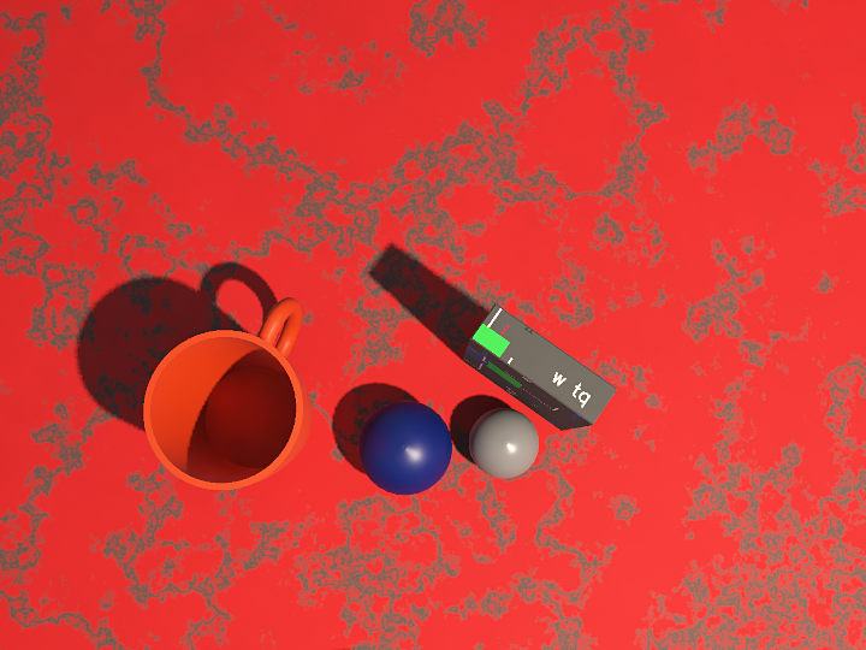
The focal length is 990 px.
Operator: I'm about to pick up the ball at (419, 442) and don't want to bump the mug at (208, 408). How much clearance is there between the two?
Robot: 30 mm
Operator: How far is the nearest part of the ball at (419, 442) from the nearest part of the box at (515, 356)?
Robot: 37 mm
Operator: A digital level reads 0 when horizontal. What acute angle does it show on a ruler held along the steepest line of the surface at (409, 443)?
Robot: 8°
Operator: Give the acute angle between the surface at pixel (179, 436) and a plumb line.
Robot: 4°
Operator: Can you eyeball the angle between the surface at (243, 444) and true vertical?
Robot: 90°
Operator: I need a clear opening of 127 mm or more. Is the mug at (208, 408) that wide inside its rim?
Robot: no
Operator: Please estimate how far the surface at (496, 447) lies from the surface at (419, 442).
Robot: 47 mm
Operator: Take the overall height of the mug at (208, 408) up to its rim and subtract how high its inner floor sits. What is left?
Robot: 100 mm
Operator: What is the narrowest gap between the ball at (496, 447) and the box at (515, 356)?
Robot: 7 mm
